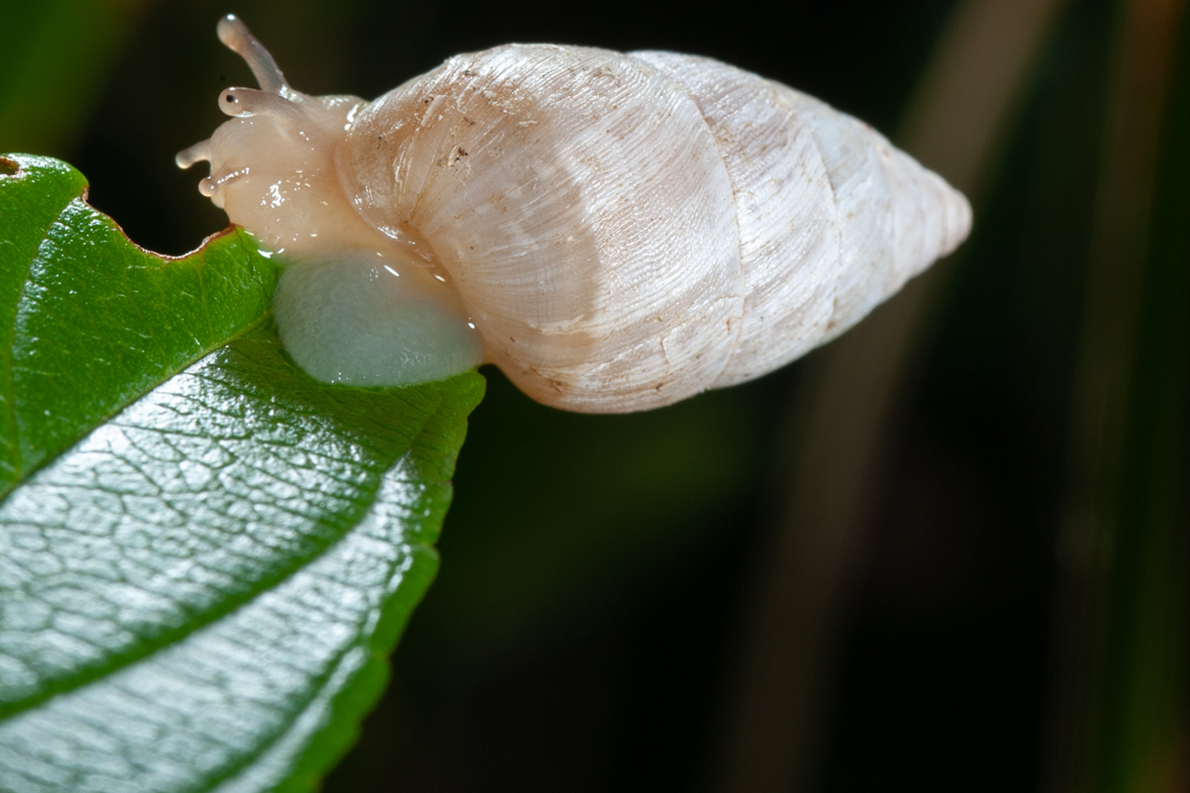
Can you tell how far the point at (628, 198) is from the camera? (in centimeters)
about 6.2cm
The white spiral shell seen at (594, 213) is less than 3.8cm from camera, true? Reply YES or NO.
NO
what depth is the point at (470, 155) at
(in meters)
about 0.063m
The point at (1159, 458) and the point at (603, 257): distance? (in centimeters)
about 3.6cm
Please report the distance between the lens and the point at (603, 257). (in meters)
about 0.061m
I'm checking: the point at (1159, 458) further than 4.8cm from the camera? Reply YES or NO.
YES
